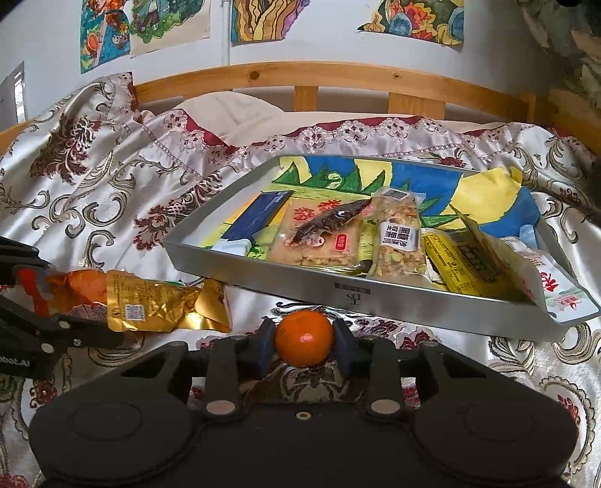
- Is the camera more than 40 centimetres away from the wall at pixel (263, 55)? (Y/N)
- Y
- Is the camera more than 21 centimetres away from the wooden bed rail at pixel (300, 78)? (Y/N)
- Y
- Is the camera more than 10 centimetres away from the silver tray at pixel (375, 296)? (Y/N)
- Y
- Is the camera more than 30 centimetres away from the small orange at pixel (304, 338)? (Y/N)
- N
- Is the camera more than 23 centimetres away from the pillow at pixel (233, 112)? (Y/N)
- Y
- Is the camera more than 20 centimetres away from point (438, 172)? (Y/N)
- Y
